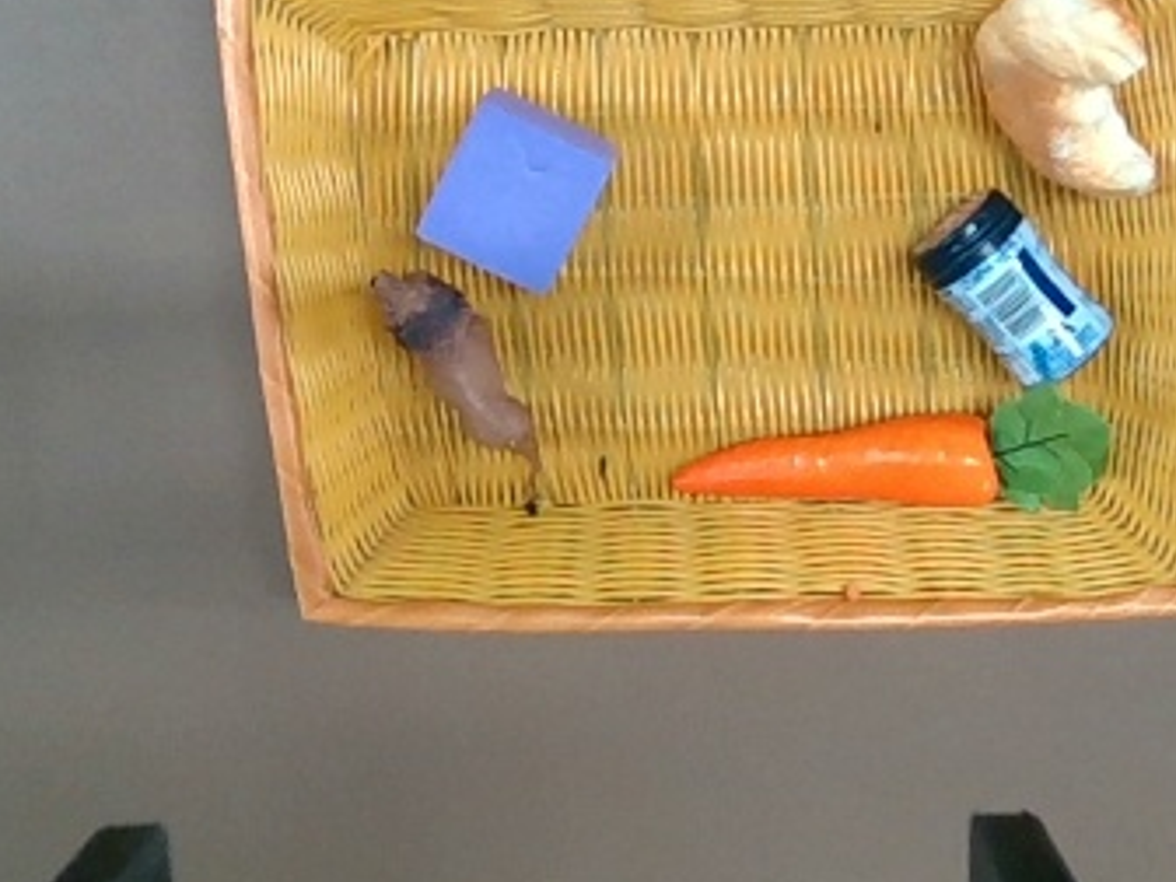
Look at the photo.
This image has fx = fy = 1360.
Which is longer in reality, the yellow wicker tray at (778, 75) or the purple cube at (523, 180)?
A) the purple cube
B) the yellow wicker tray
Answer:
B
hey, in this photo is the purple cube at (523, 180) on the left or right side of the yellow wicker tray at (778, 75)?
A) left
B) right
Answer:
A
